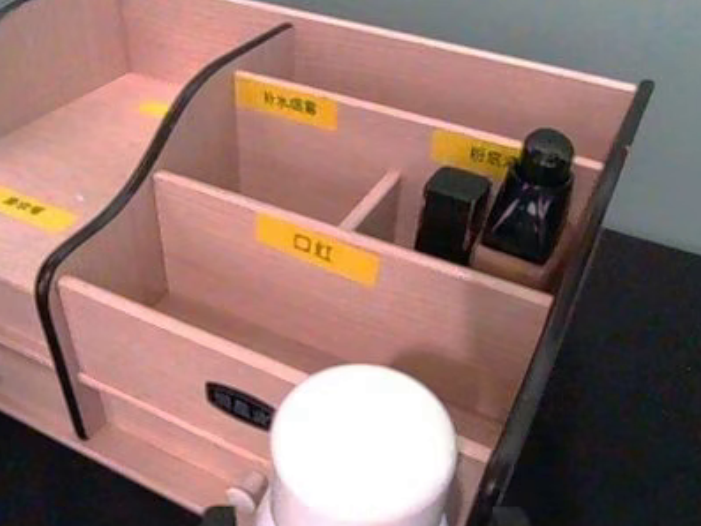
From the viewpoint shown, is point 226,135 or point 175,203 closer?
point 175,203

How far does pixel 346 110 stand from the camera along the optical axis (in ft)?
0.949

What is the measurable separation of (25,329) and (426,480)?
0.205 m

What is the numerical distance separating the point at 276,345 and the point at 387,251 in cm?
7.2

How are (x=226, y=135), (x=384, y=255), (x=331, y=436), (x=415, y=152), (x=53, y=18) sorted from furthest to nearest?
(x=53, y=18)
(x=226, y=135)
(x=415, y=152)
(x=384, y=255)
(x=331, y=436)

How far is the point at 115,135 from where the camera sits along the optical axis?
1.123 ft

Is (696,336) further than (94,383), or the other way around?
(696,336)

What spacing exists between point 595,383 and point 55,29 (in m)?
0.319

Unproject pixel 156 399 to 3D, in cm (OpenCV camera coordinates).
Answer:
(-7.2, 5.1, 25.2)

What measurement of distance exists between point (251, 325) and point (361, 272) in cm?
6.6

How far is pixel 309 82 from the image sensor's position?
1.156ft

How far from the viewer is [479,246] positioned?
0.244 metres

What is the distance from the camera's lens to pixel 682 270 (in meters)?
0.422

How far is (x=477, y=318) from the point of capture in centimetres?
23.6

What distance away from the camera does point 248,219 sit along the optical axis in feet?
0.858

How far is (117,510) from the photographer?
269 mm

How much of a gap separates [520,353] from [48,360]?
180 millimetres

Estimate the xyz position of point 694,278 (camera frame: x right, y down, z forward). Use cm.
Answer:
(20.5, 0.9, 41.8)

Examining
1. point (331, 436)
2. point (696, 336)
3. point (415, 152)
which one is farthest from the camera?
point (696, 336)

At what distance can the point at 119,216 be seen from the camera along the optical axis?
0.860 ft

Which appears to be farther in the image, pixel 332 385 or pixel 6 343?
pixel 6 343

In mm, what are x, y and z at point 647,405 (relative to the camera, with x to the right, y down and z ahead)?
(142, 68, 332)

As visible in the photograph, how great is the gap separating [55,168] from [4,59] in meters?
0.059
